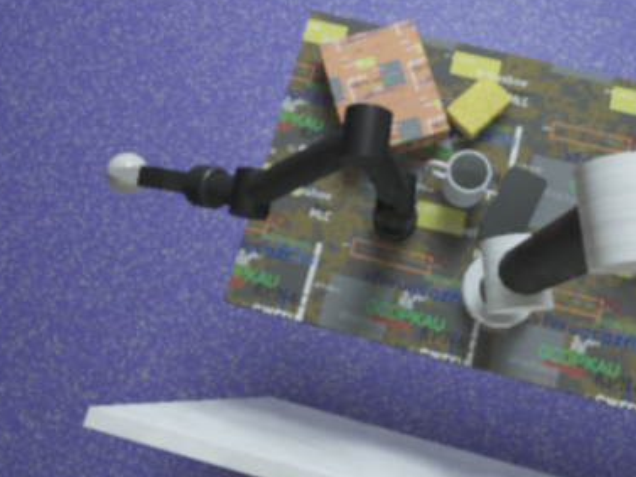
Tell me how far into the scene the sponge near (478, 107) sits, measured from the camera. In centimeters, please. -> 132 cm
So how far away from us is the phone near (513, 204) in this picture in centimeters? -> 132 cm
How far away from the viewer does the box near (388, 81) sit in centimeters? -> 132 cm
